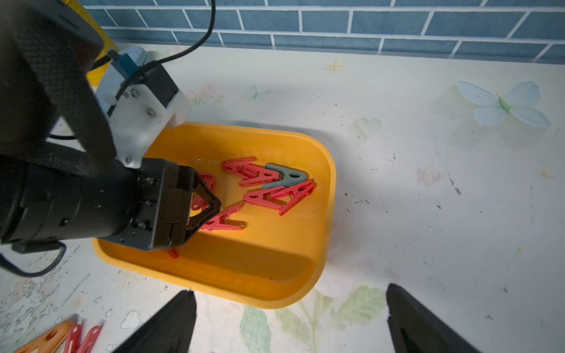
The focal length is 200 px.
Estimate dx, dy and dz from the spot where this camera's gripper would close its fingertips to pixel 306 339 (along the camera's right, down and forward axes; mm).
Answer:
(21, 99, 109)

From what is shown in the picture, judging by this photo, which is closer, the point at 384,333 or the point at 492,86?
the point at 384,333

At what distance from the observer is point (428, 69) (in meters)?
0.34

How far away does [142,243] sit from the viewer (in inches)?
6.00

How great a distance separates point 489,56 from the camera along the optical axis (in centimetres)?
33.5

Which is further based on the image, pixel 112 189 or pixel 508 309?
pixel 508 309

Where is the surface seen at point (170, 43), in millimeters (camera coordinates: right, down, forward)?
(-285, -325, 493)

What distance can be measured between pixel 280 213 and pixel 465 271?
21.0 cm

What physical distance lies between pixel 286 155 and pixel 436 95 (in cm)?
26.1

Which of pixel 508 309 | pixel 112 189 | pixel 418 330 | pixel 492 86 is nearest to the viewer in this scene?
pixel 418 330

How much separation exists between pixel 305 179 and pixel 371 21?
30.3 cm

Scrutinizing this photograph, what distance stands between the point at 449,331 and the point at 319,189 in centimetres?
20.1

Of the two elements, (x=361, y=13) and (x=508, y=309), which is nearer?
(x=508, y=309)

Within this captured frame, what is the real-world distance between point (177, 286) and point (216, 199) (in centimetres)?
11.4

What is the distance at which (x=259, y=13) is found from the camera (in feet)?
1.29

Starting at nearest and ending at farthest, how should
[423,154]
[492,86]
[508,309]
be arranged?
[508,309] → [423,154] → [492,86]

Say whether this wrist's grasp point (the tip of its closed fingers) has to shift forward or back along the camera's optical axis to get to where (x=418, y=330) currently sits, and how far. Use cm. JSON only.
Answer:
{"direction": "back", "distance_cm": 2.5}

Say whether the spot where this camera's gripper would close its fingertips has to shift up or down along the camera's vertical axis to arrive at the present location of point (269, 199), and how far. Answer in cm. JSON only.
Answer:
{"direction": "up", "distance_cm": 3.0}

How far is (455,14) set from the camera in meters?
0.31

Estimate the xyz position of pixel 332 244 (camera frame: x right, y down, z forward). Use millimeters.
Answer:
(57, 69, 239)

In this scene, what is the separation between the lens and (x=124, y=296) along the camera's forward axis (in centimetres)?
24.2

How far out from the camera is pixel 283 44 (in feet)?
1.42

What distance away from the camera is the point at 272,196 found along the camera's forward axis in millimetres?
260

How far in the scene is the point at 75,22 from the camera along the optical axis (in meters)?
0.08

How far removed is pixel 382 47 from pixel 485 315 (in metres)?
0.41

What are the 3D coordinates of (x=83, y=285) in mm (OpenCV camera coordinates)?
(-259, 122, 253)

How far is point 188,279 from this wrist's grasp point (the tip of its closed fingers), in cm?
12.4
